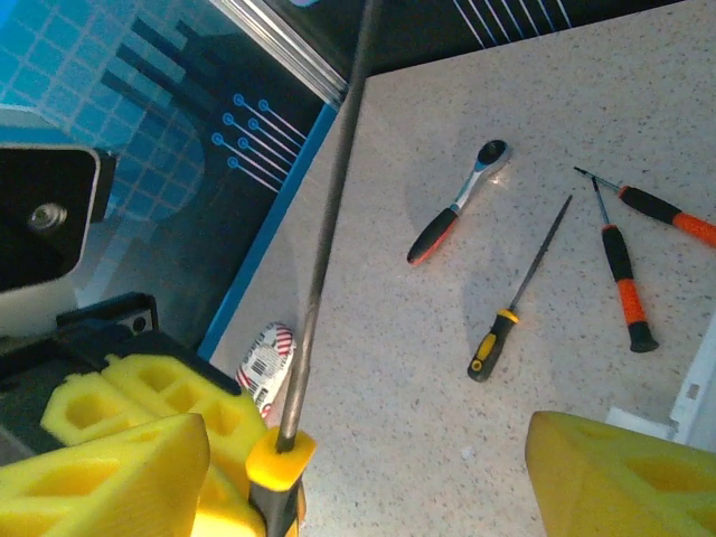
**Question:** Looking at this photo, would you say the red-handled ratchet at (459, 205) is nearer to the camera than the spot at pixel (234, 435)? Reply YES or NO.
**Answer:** NO

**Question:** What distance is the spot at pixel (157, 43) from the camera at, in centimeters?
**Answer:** 62.1

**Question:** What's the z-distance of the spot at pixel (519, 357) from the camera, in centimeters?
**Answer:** 33.8

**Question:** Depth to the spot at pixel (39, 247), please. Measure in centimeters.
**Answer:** 12.2

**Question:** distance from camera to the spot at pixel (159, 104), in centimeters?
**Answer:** 63.9

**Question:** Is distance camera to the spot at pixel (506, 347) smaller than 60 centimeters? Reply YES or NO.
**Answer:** YES

